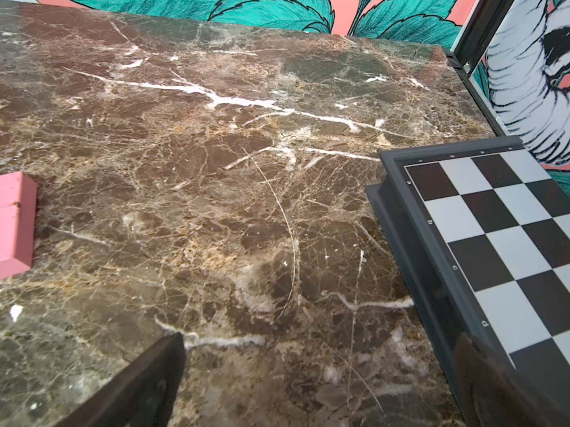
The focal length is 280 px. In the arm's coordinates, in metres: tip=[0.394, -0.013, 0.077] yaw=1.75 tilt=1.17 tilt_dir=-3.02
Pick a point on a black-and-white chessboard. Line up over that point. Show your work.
Black-and-white chessboard: pixel (546, 292)
Where the gripper would land: (301, 380)
Error right in the image ≈ 0.128 m
Error up in the image ≈ 0.036 m
Image right, in the arm's axes = (cos(yaw), sin(yaw)) = (cos(1.75), sin(1.75)) = (-0.178, 0.984)
Image up, in the arm's axes = (-sin(yaw), cos(yaw)) = (-0.984, -0.178)
Move = error right × image right + error up × image up = 0.128 × (-0.178, 0.984) + 0.036 × (-0.984, -0.178) = (-0.058, 0.120) m
Target = tip + move = (0.394, -0.013) + (-0.058, 0.120) = (0.336, 0.107) m
Distance to move = √((-0.058)² + 0.120²) = 0.133 m
Already lined up (within 0.02 m)? 0.133 ≥ 0.02, so no
